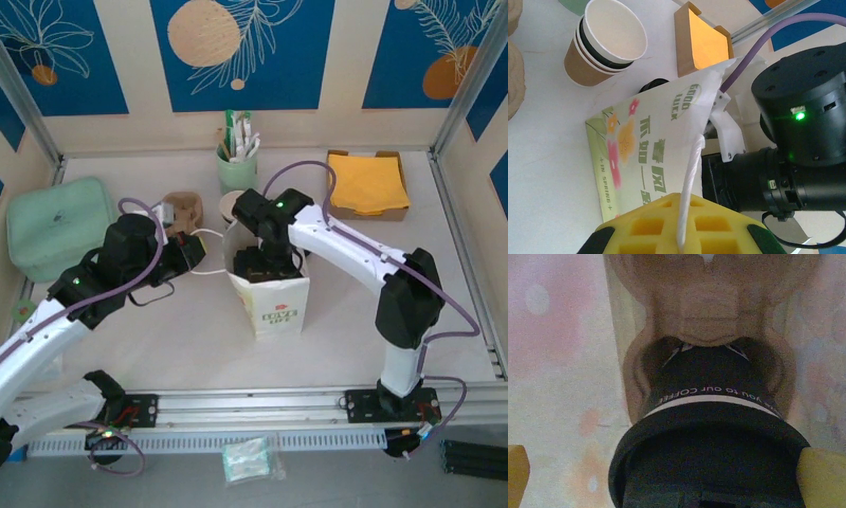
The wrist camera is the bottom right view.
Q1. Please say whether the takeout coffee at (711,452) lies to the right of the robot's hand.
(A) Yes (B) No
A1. A

